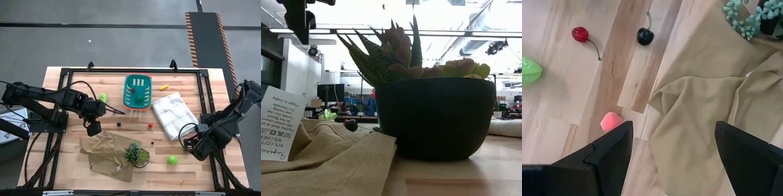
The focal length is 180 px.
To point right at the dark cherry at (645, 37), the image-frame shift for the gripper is up.
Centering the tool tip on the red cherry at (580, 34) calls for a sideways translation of 12.6 centimetres to the left.
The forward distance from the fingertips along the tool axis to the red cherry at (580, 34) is 16.8 centimetres.
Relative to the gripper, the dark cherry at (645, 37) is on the left.
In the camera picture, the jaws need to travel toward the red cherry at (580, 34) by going up.
